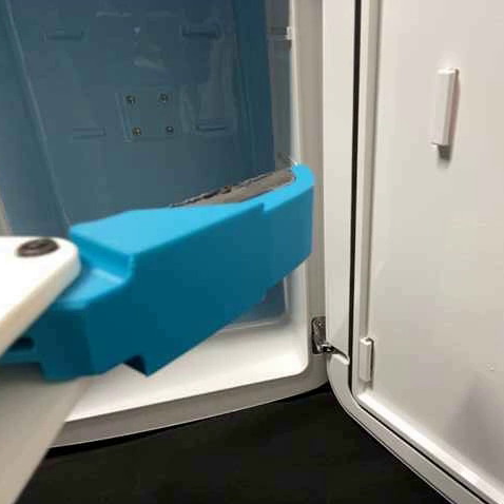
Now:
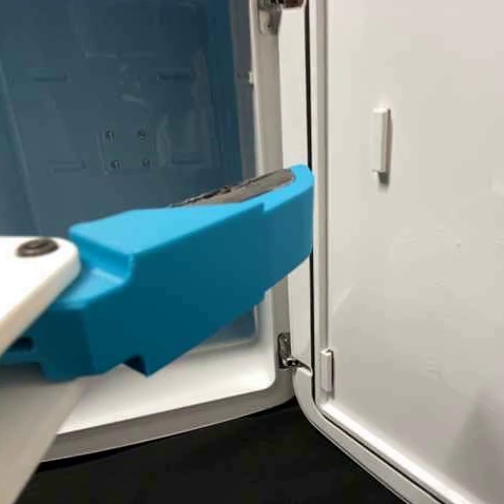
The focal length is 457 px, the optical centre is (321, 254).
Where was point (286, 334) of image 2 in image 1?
[320, 319]
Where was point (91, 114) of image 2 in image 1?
[110, 76]
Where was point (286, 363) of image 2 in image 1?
[320, 348]
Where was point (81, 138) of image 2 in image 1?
[101, 103]
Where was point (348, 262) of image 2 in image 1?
[395, 245]
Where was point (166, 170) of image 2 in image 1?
[190, 138]
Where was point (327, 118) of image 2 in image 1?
[378, 80]
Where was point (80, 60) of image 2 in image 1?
[98, 16]
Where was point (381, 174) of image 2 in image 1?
[441, 147]
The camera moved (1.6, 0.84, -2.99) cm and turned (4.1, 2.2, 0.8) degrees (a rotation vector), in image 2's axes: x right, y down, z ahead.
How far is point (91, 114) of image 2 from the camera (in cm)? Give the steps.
In image 1: (110, 76)
Lens distortion: small
With the camera's turn undone = (110, 76) rotated by (-4.1, -2.2, -0.8) degrees = (92, 113)
Disparity in x = 92 - 91 = 1 px, too small to triangulate
Depth ~ 46.7 cm
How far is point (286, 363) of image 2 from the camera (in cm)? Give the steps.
In image 1: (320, 348)
Lens distortion: small
With the camera's turn undone = (320, 348) rotated by (-4.1, -2.2, -0.8) degrees = (304, 383)
Disparity in y = 383 - 363 = 20 px
Pixels from centre = 383 - 254 = 129 px
Depth = (focal length * move down - pixels from centre * move ahead) / disparity = (457 * 0.84 - 129 * (-2.99)) / 20 = (383.88 - (-385.71)) / 20 = 769.59 / 20 = 38.5 cm
